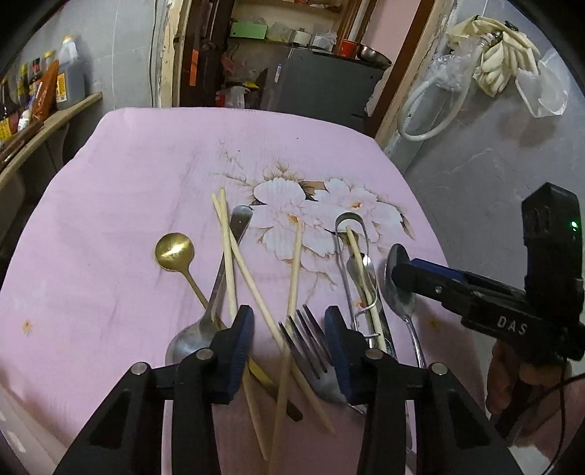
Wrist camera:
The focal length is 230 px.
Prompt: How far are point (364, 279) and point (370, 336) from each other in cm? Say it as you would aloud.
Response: Four centimetres

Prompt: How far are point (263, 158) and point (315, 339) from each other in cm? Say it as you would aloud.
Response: Twenty centimetres

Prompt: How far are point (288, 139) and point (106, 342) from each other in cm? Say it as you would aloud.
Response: Thirty centimetres

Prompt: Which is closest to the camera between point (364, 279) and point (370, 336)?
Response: Point (370, 336)

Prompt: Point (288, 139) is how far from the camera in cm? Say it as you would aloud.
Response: Twenty-eight centimetres

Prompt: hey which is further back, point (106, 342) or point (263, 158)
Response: Point (263, 158)

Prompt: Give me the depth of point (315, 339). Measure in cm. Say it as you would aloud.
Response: Thirteen centimetres

